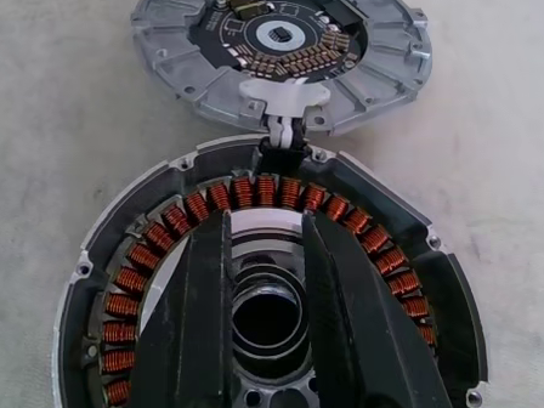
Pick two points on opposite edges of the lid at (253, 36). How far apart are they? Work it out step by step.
Actual size ≈ 8.8 cm
Endpoints: (133, 32), (429, 42)
Size in the image = √((429 - 133)² + (42 - 32)²) = 296 px
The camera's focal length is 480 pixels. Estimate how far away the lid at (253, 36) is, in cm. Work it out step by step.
Distance = focal length × actual size / size in the image = 480 × 8.8 / 296 = 14.3 cm
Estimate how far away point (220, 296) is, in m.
0.073
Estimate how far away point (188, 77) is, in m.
0.130
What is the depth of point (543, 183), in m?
0.151
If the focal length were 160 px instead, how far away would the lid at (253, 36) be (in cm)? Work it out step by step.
Distance = focal length × actual size / size in the image = 160 × 8.8 / 296 = 4.8 cm
